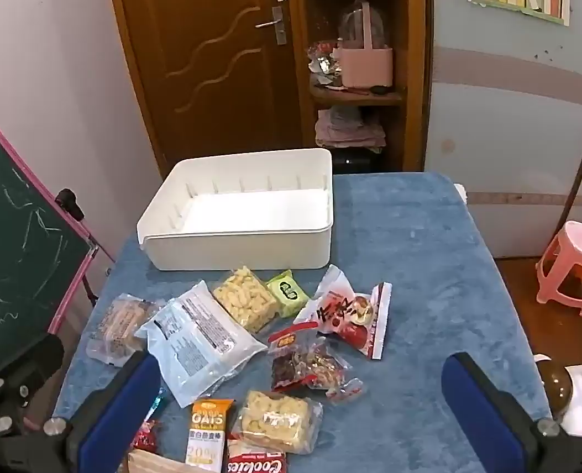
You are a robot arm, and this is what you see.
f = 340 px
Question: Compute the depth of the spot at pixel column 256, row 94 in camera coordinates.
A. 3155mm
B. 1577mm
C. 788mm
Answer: B.

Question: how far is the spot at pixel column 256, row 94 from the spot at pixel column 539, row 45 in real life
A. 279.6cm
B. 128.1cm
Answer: B.

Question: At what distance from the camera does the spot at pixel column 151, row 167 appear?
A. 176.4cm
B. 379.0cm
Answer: A.

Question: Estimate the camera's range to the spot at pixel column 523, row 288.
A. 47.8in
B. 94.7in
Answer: A.

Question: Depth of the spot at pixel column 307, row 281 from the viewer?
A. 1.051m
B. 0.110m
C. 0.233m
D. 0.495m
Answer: D.

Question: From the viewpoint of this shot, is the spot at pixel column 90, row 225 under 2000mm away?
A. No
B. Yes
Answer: B.

